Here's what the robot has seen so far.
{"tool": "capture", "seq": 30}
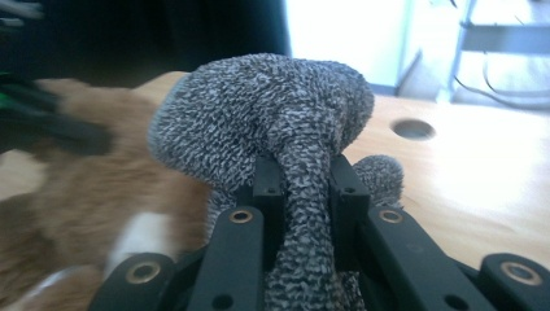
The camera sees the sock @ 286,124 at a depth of 8.9cm.
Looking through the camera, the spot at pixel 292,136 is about 8.8cm away.
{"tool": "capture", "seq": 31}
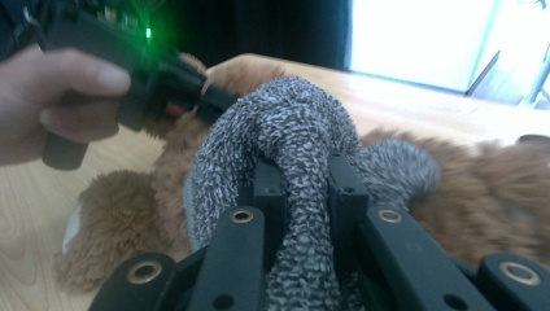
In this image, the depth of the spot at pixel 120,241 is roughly 22.4cm.
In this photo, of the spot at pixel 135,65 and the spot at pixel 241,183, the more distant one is the spot at pixel 135,65.
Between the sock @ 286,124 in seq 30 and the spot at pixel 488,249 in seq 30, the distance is 22.7cm.
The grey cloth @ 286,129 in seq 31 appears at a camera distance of 8.9cm.
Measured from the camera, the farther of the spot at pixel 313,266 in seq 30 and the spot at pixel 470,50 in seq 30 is the spot at pixel 470,50 in seq 30.
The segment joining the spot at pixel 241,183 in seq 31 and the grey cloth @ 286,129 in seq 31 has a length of 2.2cm.
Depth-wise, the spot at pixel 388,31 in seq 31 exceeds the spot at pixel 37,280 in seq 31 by 148.7cm.
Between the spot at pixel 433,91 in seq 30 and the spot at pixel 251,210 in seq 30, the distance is 193.4cm.
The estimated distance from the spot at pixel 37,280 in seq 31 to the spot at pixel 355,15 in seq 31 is 196.4cm.
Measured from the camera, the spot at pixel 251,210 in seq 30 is 7.2cm away.
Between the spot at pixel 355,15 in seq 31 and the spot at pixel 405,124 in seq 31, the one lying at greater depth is the spot at pixel 355,15 in seq 31.
